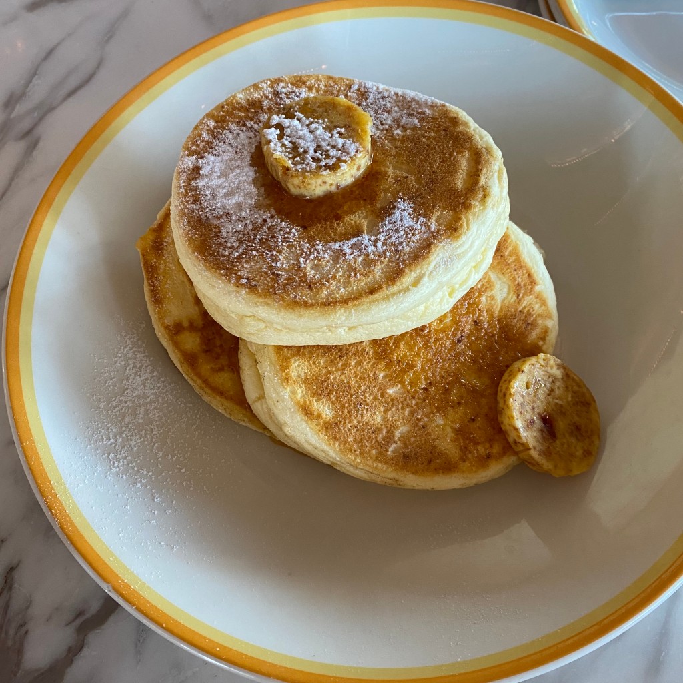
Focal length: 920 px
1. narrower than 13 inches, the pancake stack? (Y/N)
Y
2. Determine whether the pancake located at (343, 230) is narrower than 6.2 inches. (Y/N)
Y
